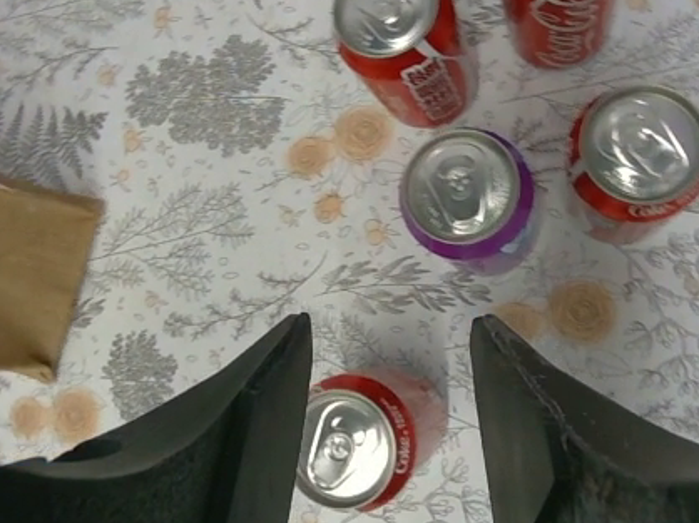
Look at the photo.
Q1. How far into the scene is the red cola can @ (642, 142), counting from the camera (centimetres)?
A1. Close to 28.6 centimetres.

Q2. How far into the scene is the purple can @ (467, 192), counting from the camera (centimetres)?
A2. Close to 30.2 centimetres.

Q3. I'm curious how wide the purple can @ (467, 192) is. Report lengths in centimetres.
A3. Best guess: 6.7 centimetres.

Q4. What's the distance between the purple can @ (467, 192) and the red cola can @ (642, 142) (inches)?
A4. I'd say 3.1 inches.

